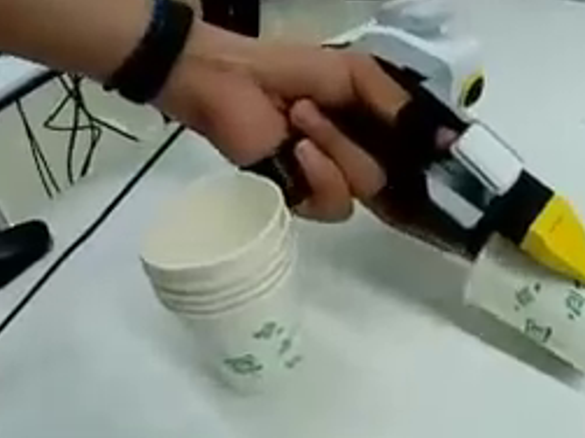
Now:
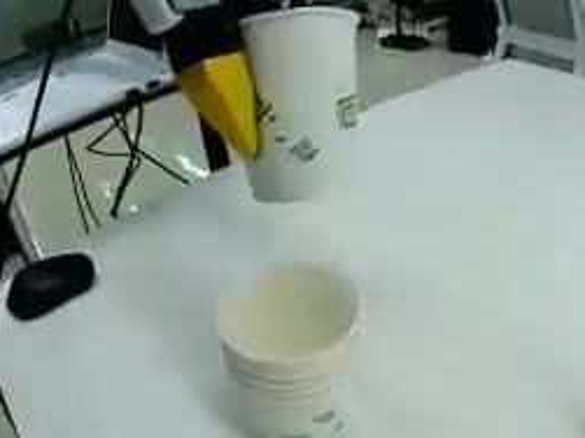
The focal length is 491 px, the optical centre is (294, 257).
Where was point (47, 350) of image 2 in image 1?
[9, 319]
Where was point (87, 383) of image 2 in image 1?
[45, 343]
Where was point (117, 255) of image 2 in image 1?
[70, 214]
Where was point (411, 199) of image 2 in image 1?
hidden
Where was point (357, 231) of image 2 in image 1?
hidden
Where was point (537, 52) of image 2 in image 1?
out of view
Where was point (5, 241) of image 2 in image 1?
out of view
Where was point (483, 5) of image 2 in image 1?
out of view
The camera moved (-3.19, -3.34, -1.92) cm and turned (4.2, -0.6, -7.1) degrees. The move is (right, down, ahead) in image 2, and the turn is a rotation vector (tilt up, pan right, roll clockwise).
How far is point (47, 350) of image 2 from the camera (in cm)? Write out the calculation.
Match in image 1: (9, 319)
Lens distortion: too large to triangulate
Depth by eye ~ 39.3 cm
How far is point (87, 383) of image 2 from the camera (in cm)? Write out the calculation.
Match in image 1: (45, 343)
Lens distortion: too large to triangulate
Depth by eye ~ 36.0 cm
